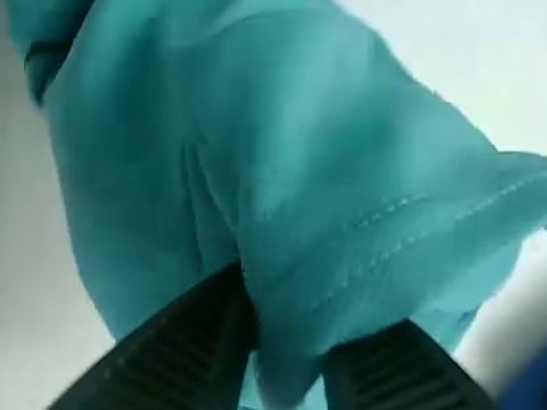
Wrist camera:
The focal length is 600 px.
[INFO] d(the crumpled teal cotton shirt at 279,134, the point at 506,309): 18.6 cm
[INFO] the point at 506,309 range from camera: 26.0 cm
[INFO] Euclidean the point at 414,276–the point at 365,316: 1.1 cm
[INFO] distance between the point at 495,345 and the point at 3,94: 22.4 cm
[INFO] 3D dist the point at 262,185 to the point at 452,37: 18.5 cm
